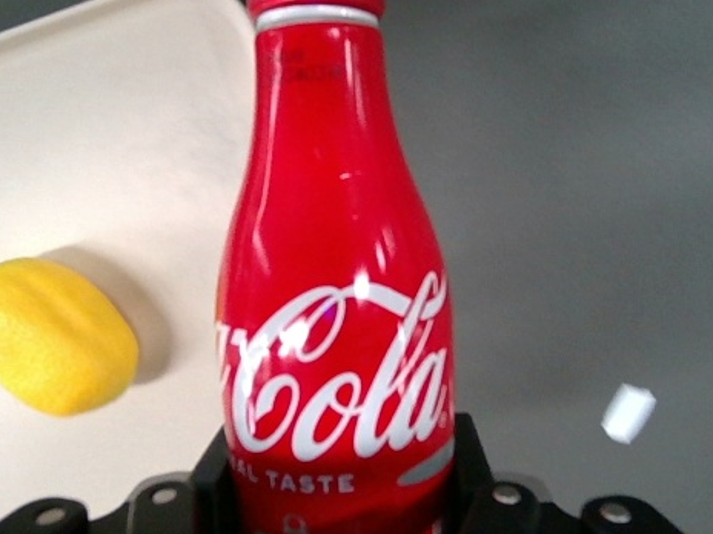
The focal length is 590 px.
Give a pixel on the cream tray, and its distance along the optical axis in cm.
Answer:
(112, 131), 28.0 cm

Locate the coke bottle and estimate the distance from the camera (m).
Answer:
(332, 315), 0.106 m

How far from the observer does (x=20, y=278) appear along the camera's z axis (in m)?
0.264

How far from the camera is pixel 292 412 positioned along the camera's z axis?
109 mm

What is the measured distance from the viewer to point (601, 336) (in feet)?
0.992

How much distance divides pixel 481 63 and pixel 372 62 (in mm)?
172

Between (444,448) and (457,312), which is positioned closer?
(444,448)

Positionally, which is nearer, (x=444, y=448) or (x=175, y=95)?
(x=444, y=448)

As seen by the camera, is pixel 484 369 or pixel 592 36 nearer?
pixel 592 36

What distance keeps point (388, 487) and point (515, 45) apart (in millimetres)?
222

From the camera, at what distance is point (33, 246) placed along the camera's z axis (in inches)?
11.63

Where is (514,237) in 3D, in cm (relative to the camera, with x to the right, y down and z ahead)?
(7.8, -1.5, 29.0)

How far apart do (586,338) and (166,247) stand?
8.53 inches

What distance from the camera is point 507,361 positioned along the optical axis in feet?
1.007

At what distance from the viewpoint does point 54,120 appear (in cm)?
28.0

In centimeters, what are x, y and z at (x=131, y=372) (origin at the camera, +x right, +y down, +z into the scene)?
(-10.7, 5.0, 28.8)

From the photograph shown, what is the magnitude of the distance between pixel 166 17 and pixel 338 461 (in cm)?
23.1

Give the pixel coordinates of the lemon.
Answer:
(51, 335)

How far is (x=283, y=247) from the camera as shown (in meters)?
0.109

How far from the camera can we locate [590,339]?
0.303m
